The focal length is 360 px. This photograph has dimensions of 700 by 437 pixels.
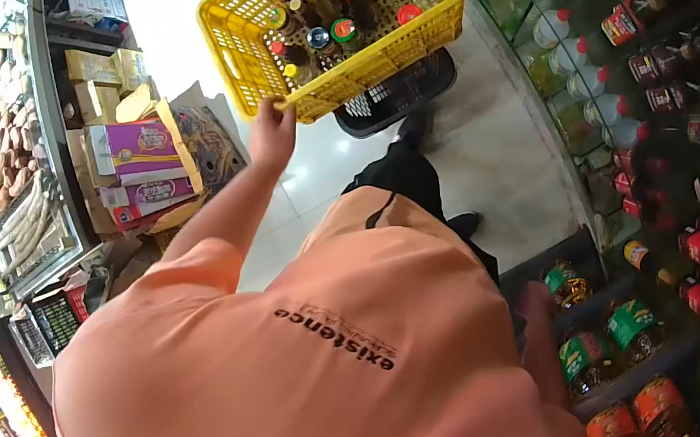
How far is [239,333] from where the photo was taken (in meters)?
0.223

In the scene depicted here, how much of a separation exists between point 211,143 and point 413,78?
0.916 m

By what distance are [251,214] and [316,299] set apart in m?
0.282

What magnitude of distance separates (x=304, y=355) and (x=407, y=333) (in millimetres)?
97

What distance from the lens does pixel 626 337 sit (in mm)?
710

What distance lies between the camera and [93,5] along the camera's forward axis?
153.2 centimetres

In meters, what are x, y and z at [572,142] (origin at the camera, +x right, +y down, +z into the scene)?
(0.757, -0.230, 1.040)

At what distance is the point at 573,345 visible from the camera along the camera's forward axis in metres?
0.828

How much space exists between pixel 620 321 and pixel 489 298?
2.317 feet

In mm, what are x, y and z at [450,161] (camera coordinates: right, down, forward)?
(429, -234, 1494)

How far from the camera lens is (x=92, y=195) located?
1096 mm

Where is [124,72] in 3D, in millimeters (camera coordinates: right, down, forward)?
(-1248, -781, 1607)

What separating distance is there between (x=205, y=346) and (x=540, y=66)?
1255 millimetres

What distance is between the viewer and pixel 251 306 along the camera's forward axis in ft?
0.831

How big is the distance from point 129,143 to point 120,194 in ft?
0.695

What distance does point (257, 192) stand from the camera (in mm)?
521

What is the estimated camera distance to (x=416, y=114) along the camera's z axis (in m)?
1.381

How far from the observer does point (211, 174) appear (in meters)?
1.424
